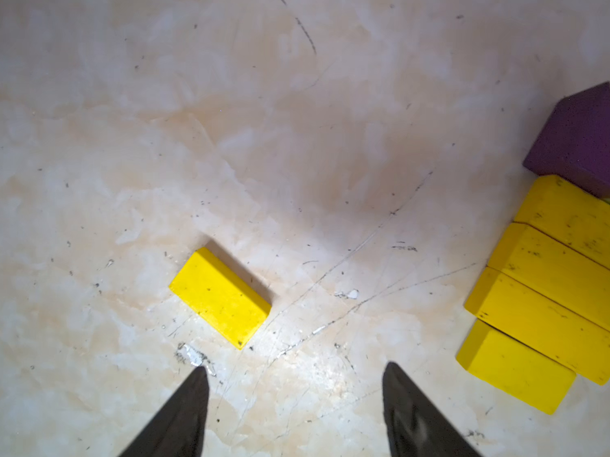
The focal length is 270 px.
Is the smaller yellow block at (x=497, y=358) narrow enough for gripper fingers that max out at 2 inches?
Yes

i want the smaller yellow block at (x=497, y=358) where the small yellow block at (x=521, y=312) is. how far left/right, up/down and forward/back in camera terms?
0.5 inches right, 1.1 inches up, 0.1 inches back

